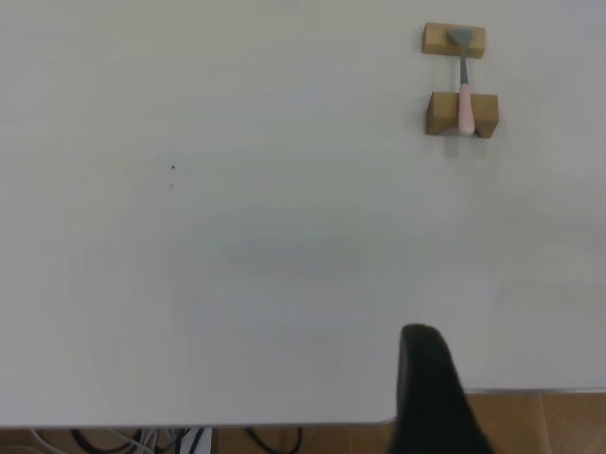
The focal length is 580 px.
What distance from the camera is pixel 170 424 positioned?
1.471ft

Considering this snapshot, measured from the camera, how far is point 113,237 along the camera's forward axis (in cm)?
51.3

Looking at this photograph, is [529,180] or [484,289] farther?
[529,180]

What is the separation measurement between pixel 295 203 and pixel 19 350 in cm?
25.8

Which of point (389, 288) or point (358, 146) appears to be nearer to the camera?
point (389, 288)

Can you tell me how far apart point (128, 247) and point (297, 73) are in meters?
0.24

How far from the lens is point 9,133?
560 mm

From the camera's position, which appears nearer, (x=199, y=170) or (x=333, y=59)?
(x=199, y=170)

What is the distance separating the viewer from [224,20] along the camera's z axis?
0.62 metres

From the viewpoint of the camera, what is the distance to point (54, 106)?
0.57 meters

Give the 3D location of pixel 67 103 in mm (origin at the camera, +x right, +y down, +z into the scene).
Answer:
(-237, -128, 575)

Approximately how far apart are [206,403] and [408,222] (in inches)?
9.06

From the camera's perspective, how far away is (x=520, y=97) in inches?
22.76

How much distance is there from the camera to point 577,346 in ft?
1.55

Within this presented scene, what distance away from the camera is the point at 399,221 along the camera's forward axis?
520mm

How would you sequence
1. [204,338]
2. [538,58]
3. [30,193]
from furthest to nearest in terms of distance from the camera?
[538,58], [30,193], [204,338]

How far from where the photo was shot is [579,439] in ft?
3.96

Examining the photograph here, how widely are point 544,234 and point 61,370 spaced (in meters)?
0.42

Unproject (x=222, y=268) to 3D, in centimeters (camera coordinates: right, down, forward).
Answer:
(-7.5, 3.0, 50.0)

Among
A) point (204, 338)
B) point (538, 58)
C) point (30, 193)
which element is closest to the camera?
point (204, 338)

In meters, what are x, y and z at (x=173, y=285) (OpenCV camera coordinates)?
(-0.115, 0.044, 0.493)

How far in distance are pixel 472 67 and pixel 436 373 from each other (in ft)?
1.80

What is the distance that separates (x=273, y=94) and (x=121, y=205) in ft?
0.60
